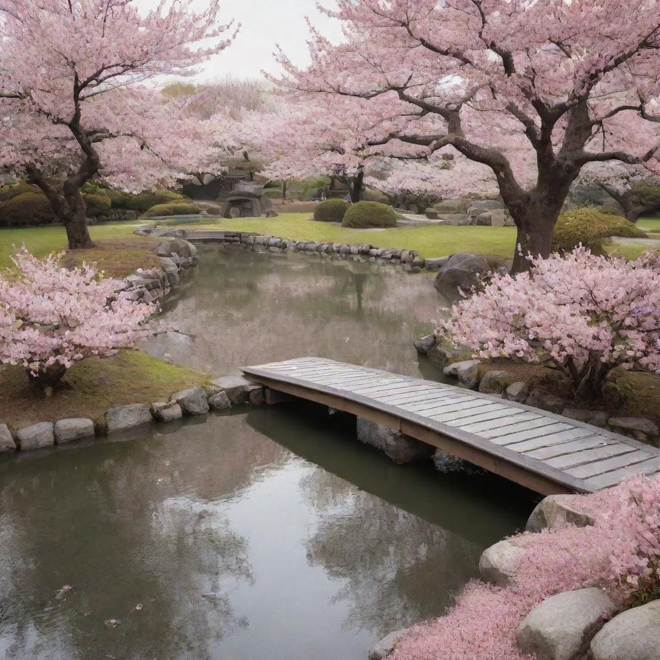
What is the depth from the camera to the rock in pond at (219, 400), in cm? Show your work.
Edge pixels: (208, 401), (230, 401)
Real size parallel to the image plane ≈ 29.9 cm
Apparent size = 230 − 208 = 22 px
Focal length ≈ 630 px
Depth = focal length × real size / apparent size = 630 × 29.9 / 22 = 856.2 cm
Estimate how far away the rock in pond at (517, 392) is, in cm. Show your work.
Edge pixels: (505, 392), (528, 392)
Real size parallel to the image plane ≈ 29.6 cm
Apparent size = 528 − 505 = 23 px
Depth = focal length × real size / apparent size = 630 × 29.6 / 23 = 810.8 cm
